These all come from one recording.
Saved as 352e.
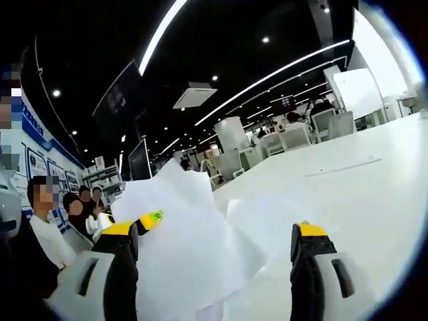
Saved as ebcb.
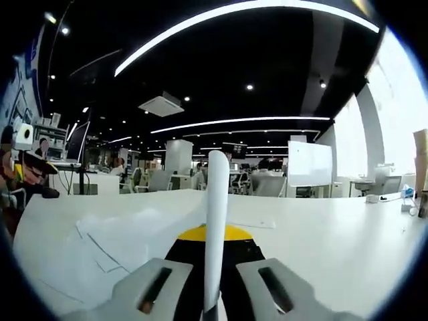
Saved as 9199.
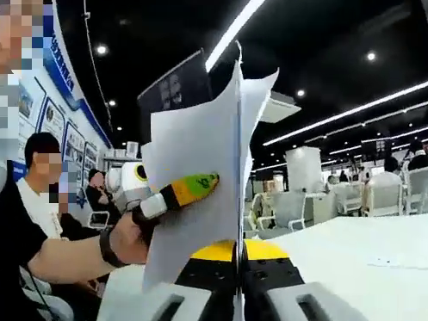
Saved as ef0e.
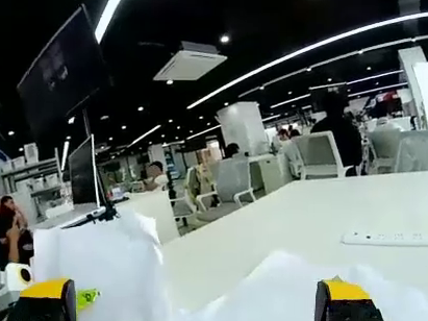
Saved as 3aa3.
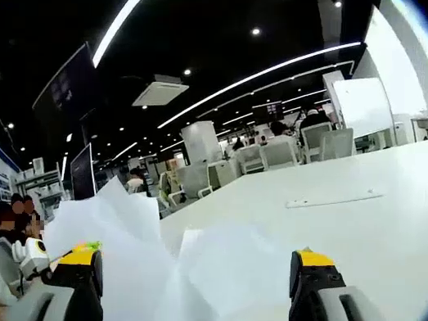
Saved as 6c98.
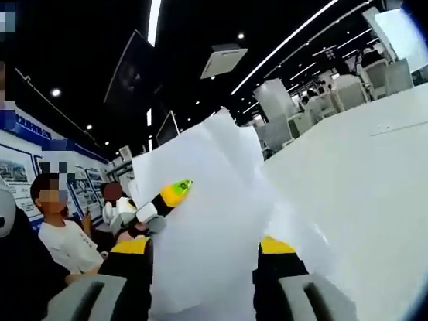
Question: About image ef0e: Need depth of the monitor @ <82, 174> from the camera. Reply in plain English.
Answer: It's about 28.0 inches away.

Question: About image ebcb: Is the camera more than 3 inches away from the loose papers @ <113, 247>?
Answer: Yep

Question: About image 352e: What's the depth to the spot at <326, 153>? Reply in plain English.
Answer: Somewhere near 20.5 inches.

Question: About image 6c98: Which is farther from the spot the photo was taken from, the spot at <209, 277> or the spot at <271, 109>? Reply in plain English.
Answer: The spot at <271, 109> is more distant.

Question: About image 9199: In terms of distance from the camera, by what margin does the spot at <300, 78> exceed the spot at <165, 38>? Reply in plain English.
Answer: The spot at <300, 78> is 27.3 inches farther back.

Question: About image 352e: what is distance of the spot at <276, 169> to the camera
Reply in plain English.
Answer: Somewhere near 26.3 inches.

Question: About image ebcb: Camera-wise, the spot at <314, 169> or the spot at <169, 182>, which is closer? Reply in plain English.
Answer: The spot at <314, 169> is in front.

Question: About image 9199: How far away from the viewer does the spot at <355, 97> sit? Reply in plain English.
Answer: Maybe 115.6 inches.

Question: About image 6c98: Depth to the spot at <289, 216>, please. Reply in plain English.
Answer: Roughly 8.6 inches.

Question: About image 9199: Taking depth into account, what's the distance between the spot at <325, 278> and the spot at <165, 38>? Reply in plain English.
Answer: Around 111.2 inches, point to point.

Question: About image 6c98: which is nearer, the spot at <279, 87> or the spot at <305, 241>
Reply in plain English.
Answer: Pretty sure it's the spot at <305, 241>.

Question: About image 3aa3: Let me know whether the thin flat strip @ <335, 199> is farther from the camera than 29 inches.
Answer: Nope

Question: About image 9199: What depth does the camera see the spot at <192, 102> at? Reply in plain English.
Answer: Estimated at 30.8 inches.

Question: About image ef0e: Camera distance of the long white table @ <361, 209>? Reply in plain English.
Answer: About 19.3 inches.

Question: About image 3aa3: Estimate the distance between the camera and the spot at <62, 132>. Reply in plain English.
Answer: Roughly 23.8 inches from the viewpoint.

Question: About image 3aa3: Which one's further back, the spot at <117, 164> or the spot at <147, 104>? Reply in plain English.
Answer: The spot at <117, 164> is farther.

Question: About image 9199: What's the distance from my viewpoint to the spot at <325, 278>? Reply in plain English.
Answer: 11.3 inches.

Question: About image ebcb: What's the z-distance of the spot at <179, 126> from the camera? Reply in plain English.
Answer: Roughly 185.9 inches from the viewpoint.

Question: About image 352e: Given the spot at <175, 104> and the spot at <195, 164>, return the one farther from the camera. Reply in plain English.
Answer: The spot at <195, 164> is further.

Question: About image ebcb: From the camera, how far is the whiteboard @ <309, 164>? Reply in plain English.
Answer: Roughly 64.4 inches.

